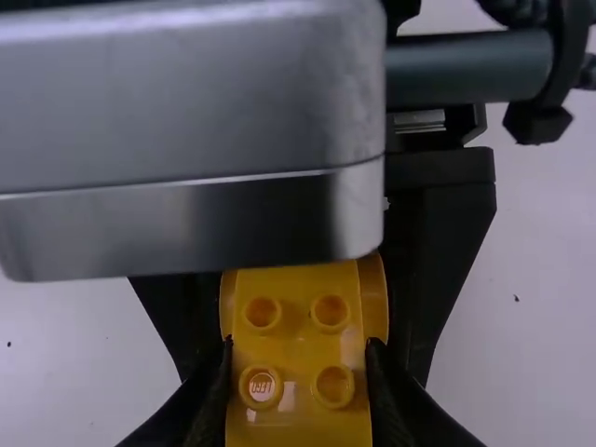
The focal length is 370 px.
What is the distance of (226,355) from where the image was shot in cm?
8.3

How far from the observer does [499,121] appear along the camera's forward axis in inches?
7.05

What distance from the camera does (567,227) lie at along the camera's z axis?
0.497 ft

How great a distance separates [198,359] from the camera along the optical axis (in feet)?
0.337

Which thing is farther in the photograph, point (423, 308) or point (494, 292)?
point (494, 292)

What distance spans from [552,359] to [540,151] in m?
0.095

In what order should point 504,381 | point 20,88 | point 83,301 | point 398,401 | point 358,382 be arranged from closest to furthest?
1. point 20,88
2. point 398,401
3. point 358,382
4. point 504,381
5. point 83,301

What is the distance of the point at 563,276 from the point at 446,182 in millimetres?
96

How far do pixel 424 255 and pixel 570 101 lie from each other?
0.510 ft

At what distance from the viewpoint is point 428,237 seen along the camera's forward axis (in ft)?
0.292

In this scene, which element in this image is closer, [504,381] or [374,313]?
[374,313]

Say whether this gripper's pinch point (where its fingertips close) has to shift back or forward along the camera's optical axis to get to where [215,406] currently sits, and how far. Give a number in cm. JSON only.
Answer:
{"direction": "back", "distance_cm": 2.4}

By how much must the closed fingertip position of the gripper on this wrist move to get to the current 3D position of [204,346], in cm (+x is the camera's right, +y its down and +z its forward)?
(-2.7, -0.1, 0.8)

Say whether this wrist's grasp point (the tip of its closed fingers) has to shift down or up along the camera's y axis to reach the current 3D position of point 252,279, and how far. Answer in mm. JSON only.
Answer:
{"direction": "up", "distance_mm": 21}

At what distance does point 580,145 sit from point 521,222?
54 millimetres

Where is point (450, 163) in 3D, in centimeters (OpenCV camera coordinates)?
(3.5, -1.5, 8.3)

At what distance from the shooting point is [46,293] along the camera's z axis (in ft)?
0.518

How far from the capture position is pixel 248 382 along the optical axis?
84mm

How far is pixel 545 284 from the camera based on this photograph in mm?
141

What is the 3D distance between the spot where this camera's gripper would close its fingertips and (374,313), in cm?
2.3

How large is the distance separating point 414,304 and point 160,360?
100 millimetres

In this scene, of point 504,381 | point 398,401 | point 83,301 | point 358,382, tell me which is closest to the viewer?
point 398,401

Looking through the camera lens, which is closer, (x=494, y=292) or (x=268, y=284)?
(x=268, y=284)

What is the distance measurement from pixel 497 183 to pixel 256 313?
0.130 m

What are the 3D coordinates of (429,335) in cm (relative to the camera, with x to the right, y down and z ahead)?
(3.6, 3.0, 10.0)

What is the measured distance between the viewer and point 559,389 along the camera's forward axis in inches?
4.91

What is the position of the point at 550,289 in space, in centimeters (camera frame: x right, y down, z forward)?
(9.8, 2.4, 14.0)
